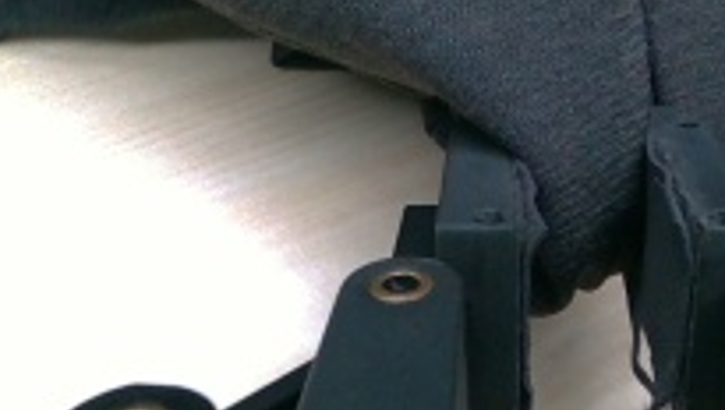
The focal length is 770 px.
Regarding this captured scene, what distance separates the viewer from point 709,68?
0.341 feet

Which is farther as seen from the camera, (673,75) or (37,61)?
(37,61)

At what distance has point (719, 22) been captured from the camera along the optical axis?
0.105m

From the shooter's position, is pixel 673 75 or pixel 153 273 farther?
pixel 153 273

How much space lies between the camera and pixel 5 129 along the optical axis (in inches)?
6.85

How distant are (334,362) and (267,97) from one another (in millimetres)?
114

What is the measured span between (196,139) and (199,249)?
25 mm

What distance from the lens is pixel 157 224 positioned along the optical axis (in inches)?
6.34

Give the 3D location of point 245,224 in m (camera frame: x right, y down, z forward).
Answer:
(-0.022, 0.003, 0.159)

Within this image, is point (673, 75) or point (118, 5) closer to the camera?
point (673, 75)

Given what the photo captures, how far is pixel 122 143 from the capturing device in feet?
0.557

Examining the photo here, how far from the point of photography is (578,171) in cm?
9.2

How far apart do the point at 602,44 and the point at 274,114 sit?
0.089 m

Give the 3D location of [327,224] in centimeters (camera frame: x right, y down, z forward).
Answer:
(-0.6, 0.4, 15.8)

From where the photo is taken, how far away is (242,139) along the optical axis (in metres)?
0.168

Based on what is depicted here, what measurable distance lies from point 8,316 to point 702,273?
0.128 metres

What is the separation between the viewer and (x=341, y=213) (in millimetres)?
159

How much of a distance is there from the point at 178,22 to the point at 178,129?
28 millimetres

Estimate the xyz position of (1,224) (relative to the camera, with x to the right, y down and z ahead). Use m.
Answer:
(-0.068, 0.003, 0.164)

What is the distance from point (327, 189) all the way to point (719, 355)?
9.7 centimetres

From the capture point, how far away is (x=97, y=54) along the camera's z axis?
18.0 centimetres
